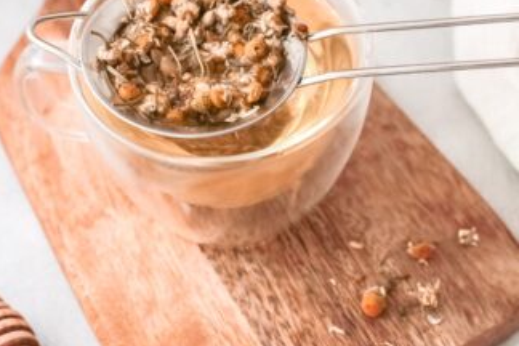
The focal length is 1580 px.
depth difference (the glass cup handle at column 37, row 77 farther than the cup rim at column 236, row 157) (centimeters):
8.2
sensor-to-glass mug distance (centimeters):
51.9
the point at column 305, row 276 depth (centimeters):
56.3
